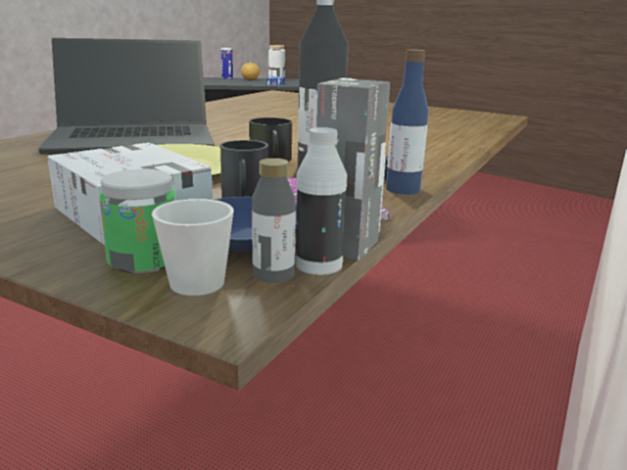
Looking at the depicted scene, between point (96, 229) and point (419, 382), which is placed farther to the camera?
point (419, 382)

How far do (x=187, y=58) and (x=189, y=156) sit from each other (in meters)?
0.41

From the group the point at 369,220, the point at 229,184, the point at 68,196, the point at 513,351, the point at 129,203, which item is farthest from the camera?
the point at 513,351

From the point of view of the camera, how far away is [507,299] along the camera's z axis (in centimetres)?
221.4

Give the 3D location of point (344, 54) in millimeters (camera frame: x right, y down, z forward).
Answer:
(55, -320, 978)

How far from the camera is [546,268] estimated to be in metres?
2.50

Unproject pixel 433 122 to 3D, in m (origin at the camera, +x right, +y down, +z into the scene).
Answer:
(0.344, -0.322, 1.585)

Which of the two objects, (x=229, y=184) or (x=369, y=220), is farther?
(x=229, y=184)

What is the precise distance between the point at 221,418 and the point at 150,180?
1067 mm

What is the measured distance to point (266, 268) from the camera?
2.000 ft

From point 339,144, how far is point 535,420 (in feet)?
4.10

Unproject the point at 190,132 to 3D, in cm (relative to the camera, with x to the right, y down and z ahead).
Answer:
(-28.9, -24.1, 129.9)

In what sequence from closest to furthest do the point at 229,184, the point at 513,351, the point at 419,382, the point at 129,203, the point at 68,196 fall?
the point at 129,203 → the point at 68,196 → the point at 229,184 → the point at 419,382 → the point at 513,351

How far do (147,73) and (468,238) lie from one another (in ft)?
6.30

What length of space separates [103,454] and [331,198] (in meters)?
1.12

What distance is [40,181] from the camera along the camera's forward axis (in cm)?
94.6

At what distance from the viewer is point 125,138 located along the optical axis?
4.018 feet

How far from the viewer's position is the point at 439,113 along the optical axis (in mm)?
1752

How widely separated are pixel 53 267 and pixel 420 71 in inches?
23.87

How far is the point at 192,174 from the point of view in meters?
0.75

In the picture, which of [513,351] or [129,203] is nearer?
[129,203]

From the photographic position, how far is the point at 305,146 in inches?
40.57

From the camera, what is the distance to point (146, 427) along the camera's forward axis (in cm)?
147.6
